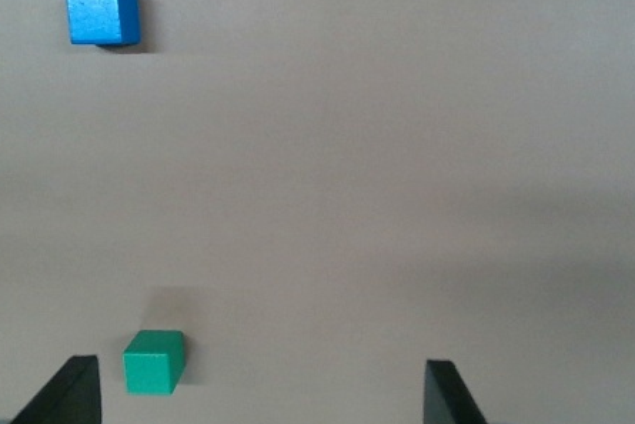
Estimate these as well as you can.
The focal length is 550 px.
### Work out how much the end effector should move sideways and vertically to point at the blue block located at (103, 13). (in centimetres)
Left: 16.9 cm; up: 16.4 cm.

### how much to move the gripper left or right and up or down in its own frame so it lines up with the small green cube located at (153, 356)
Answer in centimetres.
Left: 14.0 cm; down: 17.3 cm.

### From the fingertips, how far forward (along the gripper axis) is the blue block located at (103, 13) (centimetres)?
36.0 cm.

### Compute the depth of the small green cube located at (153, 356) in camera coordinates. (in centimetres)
56.1 cm.

